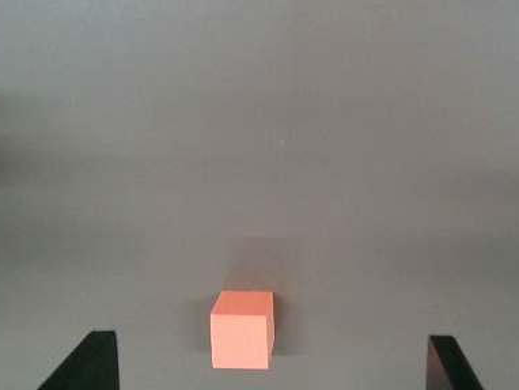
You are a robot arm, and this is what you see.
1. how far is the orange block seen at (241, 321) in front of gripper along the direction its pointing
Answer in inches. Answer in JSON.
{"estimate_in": 14.8}
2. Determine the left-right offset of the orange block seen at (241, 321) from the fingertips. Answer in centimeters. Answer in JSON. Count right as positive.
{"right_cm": -6.0}
